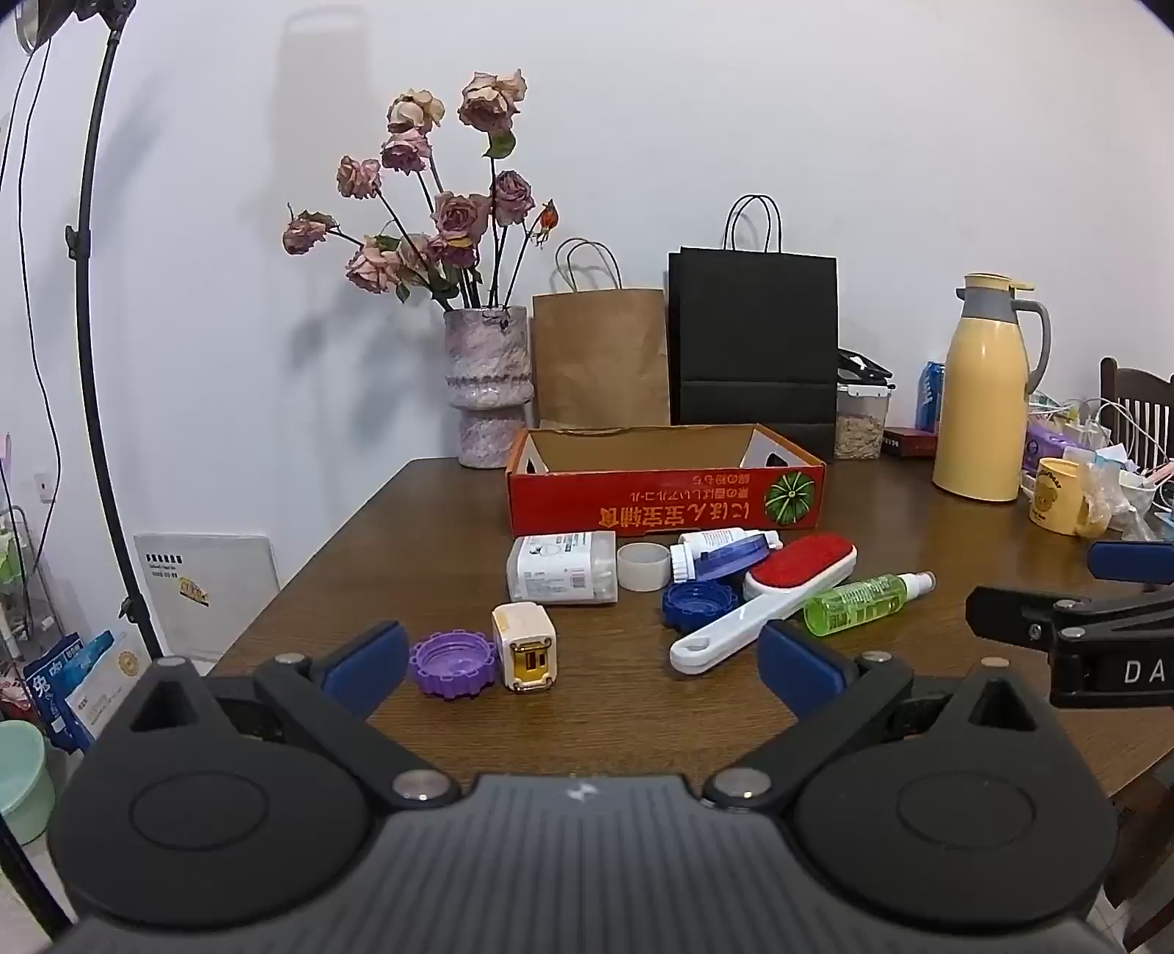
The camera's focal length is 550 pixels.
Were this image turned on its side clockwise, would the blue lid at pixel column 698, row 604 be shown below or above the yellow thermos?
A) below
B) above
B)
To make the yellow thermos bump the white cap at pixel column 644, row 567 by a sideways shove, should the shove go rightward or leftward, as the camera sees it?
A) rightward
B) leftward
B)
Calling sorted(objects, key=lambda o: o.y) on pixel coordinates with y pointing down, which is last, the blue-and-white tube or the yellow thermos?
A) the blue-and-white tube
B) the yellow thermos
A)
